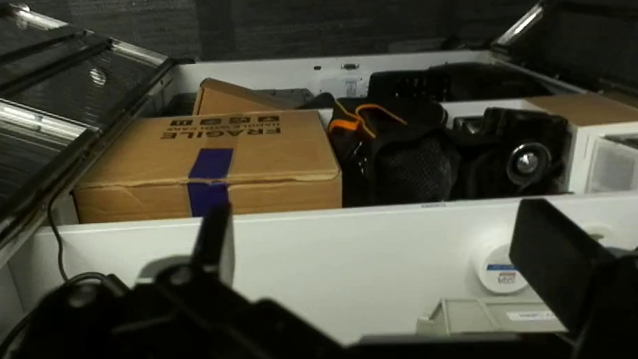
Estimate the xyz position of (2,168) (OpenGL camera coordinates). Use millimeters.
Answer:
(-328, 12, -516)

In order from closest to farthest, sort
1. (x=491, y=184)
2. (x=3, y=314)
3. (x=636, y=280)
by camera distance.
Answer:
(x=636, y=280), (x=3, y=314), (x=491, y=184)

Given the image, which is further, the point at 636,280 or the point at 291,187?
the point at 291,187

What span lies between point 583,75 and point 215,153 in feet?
2.319

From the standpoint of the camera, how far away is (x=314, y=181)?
2.084ft

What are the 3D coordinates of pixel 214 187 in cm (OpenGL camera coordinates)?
(-12.8, -1.0, -61.8)

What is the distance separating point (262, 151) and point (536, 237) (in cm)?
58.1

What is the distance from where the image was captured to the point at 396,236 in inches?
22.73

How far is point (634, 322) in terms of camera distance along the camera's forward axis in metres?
0.090

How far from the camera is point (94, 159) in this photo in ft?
2.134

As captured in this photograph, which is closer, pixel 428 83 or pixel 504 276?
pixel 504 276

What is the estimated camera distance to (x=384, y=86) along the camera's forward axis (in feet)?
3.809

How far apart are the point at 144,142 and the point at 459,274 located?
472 millimetres

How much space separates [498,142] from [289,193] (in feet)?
1.099

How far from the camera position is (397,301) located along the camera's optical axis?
60.6 centimetres

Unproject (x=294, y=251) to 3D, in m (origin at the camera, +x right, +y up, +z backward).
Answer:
(-0.027, -0.081, -0.564)

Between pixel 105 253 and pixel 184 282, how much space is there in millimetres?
468

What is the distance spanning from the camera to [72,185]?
57.9 centimetres

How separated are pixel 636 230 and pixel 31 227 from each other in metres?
0.670

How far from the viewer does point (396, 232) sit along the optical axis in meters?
0.575

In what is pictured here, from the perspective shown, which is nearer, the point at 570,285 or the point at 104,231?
the point at 570,285

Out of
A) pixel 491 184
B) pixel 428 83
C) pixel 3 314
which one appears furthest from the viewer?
pixel 428 83

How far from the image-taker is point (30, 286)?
52.3cm
